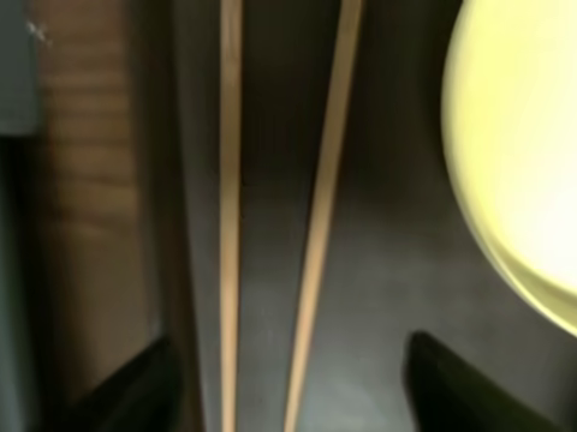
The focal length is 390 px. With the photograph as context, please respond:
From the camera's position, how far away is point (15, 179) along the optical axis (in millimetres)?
157

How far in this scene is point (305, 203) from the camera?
157 millimetres

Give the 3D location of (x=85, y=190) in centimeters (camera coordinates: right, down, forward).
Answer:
(-8.5, -1.1, 16.2)

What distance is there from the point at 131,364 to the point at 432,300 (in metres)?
0.121

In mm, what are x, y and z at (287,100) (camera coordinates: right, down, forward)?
(0, -46, 154)

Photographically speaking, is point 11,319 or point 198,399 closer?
point 11,319

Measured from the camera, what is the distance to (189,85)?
0.511 ft

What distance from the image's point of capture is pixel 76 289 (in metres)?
0.165

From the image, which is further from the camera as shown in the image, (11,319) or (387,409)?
(387,409)

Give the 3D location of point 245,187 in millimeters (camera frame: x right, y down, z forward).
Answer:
(-17, -11, 158)

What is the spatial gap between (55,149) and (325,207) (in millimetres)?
115

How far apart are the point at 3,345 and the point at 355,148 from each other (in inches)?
5.84

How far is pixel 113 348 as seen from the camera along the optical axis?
0.547ft

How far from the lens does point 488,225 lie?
14.6 cm

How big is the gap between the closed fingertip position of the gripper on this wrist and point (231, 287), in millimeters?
69

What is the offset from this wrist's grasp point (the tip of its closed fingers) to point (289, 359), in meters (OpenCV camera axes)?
(0.002, 0.026, 0.067)

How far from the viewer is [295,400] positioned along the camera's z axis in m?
0.164

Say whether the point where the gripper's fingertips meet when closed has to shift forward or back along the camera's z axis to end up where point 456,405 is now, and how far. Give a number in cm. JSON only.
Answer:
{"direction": "back", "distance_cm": 3.2}

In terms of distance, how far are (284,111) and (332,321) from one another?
0.087 meters

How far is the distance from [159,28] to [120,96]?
1.24 inches

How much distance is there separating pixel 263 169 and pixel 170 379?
0.289 ft

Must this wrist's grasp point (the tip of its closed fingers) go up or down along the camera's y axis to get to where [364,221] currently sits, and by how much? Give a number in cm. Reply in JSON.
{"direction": "up", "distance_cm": 3.2}

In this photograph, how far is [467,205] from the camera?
0.466 feet

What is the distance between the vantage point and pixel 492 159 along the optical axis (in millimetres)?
149
